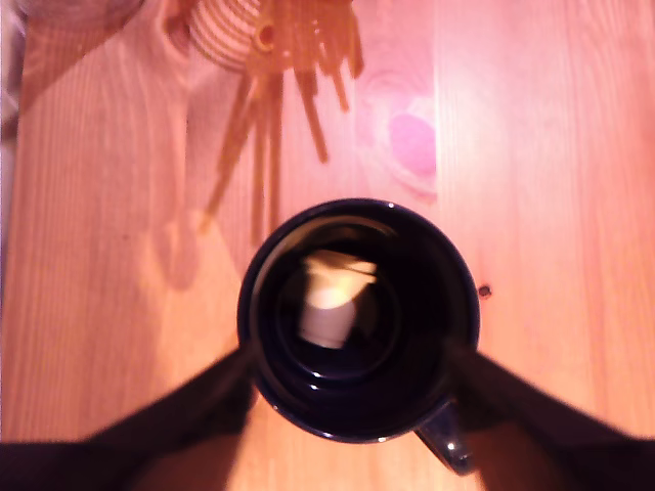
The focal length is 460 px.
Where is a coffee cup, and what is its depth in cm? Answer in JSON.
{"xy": [358, 318], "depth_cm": 22.0}
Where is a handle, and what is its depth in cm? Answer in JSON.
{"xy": [450, 446], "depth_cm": 16.7}
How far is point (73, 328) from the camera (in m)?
0.241
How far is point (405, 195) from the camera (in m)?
0.264
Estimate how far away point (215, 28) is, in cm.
26.9
